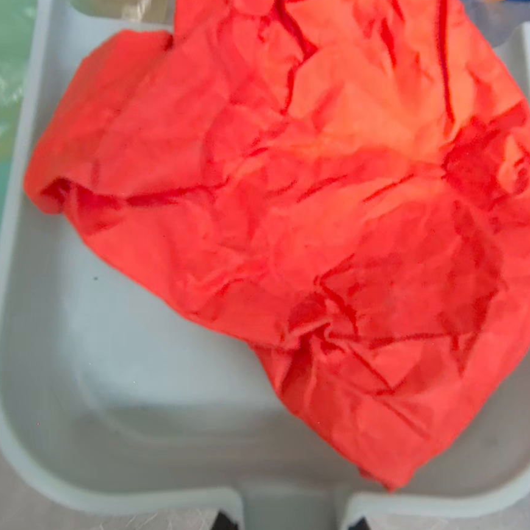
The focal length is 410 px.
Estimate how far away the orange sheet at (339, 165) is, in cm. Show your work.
True span ≈ 9.4 cm
Opposite edges: (207, 327), (464, 13)
Apparent span = √((464 − 207)² + (327 − 13)²) = 406 px
Depth = focal length × true span / apparent span = 410 × 9.4 / 406 = 9.5 cm
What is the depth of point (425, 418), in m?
0.07
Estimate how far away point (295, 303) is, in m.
0.09
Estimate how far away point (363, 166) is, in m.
0.10
